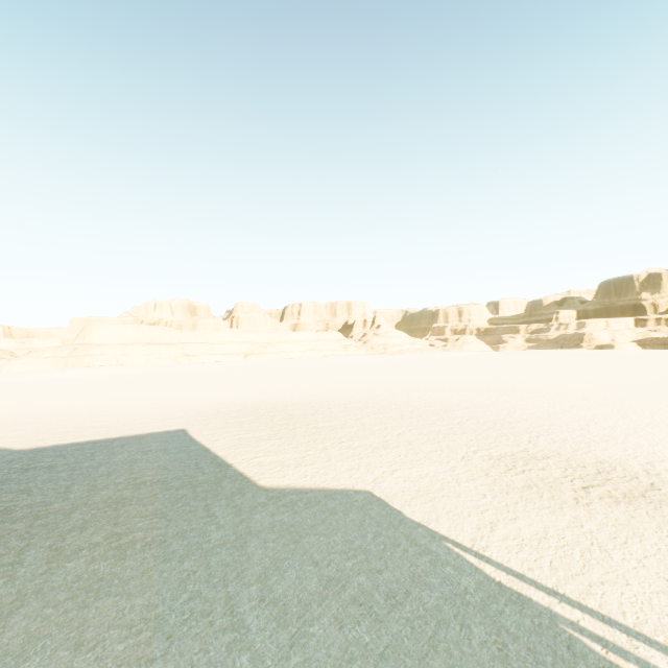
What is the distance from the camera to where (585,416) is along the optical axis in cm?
1730

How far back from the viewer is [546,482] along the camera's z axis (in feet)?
31.7

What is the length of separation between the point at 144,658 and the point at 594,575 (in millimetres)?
7291

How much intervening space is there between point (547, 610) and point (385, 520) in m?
3.44

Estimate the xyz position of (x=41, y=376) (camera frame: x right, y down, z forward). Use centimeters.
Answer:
(-4607, 665, 5256)

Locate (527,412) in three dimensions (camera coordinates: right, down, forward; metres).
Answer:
(10.82, 4.41, 18.67)

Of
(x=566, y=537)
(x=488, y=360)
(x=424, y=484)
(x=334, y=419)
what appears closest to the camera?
(x=566, y=537)

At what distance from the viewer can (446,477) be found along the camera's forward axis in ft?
33.6

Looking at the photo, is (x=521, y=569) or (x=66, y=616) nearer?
(x=66, y=616)

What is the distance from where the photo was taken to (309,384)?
34750mm

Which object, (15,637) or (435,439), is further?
(435,439)

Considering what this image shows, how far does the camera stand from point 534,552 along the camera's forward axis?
655 cm

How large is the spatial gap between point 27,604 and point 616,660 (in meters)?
8.90

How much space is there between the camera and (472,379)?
34.8m

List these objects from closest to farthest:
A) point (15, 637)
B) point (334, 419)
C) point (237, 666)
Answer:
point (237, 666) < point (15, 637) < point (334, 419)

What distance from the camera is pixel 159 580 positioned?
20.0 feet

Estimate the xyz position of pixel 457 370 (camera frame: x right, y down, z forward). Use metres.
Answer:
(17.05, 4.96, 46.03)

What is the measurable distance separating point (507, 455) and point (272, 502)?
8441 millimetres

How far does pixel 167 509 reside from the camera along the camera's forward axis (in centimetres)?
875

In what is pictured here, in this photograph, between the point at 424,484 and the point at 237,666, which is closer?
the point at 237,666

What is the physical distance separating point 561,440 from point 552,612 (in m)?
10.2

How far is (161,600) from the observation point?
5.61m

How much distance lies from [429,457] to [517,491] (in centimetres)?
325
